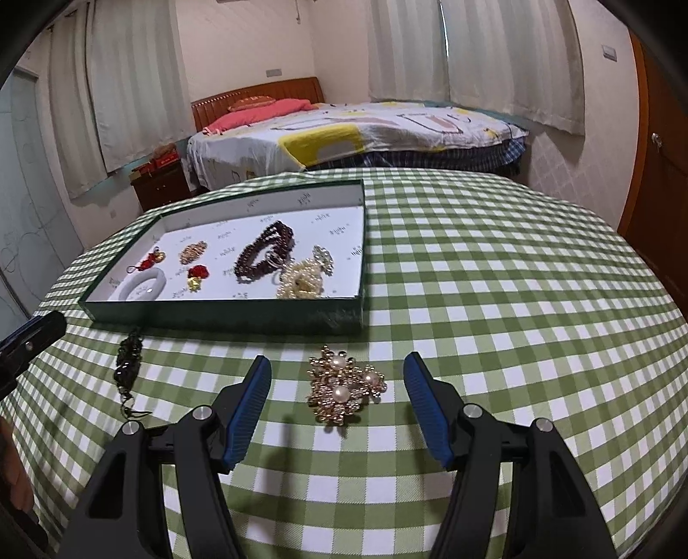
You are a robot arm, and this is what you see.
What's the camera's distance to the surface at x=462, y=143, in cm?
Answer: 80.3 centimeters
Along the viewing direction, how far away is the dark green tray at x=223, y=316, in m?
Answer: 0.176 meters
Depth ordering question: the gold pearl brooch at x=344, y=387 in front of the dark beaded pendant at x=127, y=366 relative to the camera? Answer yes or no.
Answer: yes
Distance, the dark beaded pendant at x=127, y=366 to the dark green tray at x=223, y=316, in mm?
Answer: 103 millimeters
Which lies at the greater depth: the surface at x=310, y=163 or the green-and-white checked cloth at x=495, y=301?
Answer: the surface at x=310, y=163
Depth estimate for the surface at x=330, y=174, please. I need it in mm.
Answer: 504 millimeters
